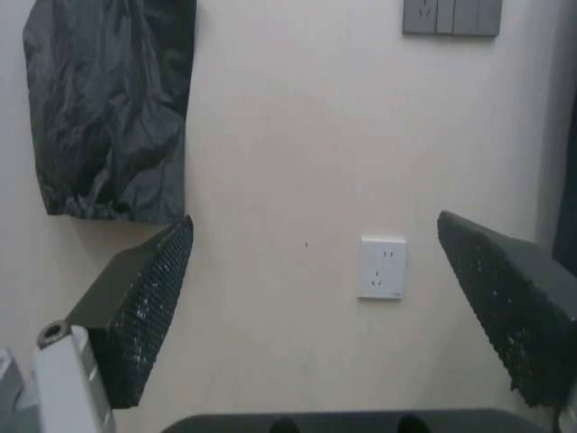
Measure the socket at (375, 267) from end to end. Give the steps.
Actual span ≈ 9.6 cm
Endpoints: (358, 267), (405, 267)
Span in pixels = 405 - 358 = 47 px
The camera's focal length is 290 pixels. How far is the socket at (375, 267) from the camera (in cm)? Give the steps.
Depth = focal length * actual span / span in pixels = 290 * 9.6 / 47 = 59.2 cm
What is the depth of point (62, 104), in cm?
43.3
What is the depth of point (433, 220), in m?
0.58
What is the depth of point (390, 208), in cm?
57.2
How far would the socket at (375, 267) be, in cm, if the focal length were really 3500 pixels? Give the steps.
Depth = focal length * actual span / span in pixels = 3500 * 9.6 / 47 = 714.9 cm
